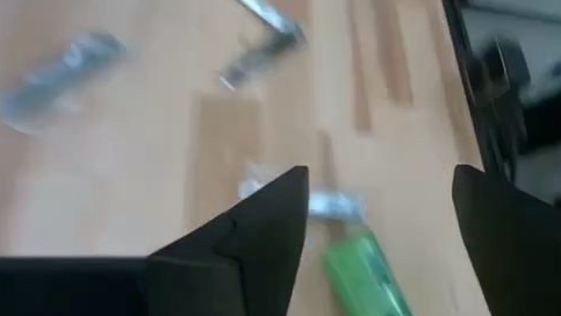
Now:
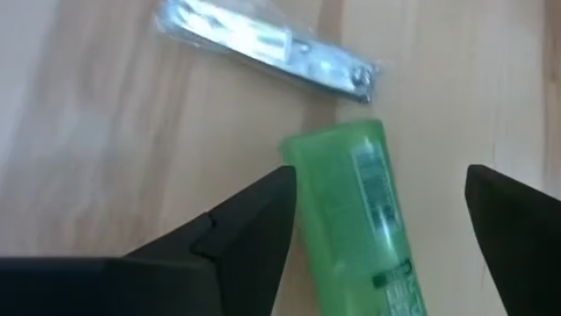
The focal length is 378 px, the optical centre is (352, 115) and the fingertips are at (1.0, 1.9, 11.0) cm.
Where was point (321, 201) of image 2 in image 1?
[350, 283]
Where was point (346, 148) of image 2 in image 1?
[356, 250]
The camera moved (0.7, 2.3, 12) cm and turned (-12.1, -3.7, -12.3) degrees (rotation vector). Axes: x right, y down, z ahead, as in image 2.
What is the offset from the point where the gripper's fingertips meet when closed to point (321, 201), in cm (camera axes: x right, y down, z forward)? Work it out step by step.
In image 1: (350, 283)
Lens distortion: small
Corrected for the turn = (350, 283) rotated by (12.1, 3.7, 12.3) degrees = (348, 193)
Disparity in x = 348 − 321 = 27 px
Pixels from centre = 348 − 352 = -4 px
Depth = (focal length × move right − pixels from centre × move ahead) ÷ disparity = (378 × 0.7 − (-4) × 12) ÷ 27 = (264.6 − (-48)) ÷ 27 = 312.6 ÷ 27 = 11.6 cm
Right of the camera = (x − centre x) × depth ÷ focal length = (321 − 352) × 11.6 ÷ 378 = -1.0 cm
Down from the camera = (y − centre y) × depth ÷ focal length = (201 − 115) × 11.6 ÷ 378 = 2.6 cm
From the fingertips = (right, down, depth) − fingertips = (-1.0, 2.6, 11.6) − (1.0, 1.9, 11.0) = (-2.0, 0.7, 0.6) cm
Between the fingers? yes
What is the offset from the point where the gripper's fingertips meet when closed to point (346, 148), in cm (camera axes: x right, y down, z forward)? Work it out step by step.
In image 1: (356, 250)
Lens distortion: small, but the point shifts too little to triangulate reliably
Depth by eye ≈ 12.6 cm
Right of the camera = (x − centre x) × depth ÷ focal length = (346 − 352) × 12.6 ÷ 378 = -0.2 cm
Down from the camera = (y − centre y) × depth ÷ focal length = (148 − 115) × 12.6 ÷ 378 = 1.1 cm
From the fingertips = (right, down, depth) − fingertips = (-0.2, 1.1, 12.6) − (1.0, 1.9, 11.0) = (-1.2, -0.8, 1.6) cm
Between the fingers? no
